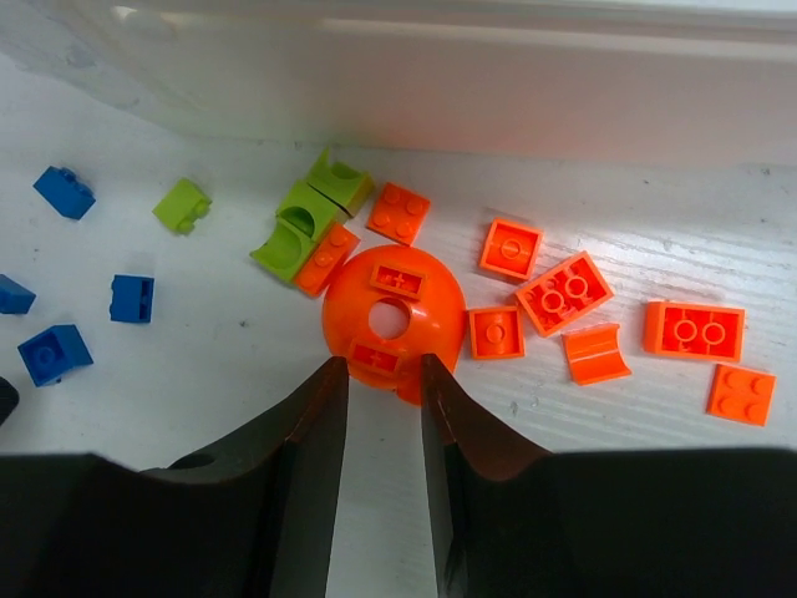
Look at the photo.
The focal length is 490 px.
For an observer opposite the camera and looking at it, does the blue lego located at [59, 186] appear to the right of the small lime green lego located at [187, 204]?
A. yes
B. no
A
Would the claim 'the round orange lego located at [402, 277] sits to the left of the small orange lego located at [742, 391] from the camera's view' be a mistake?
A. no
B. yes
A
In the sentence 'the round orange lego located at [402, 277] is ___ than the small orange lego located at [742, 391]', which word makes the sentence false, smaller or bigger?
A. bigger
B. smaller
B
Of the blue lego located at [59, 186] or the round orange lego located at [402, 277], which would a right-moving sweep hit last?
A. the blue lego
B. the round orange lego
B
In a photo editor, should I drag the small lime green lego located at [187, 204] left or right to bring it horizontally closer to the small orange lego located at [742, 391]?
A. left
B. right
B
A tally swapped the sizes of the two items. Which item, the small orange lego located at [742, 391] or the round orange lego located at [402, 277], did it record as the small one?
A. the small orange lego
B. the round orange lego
B
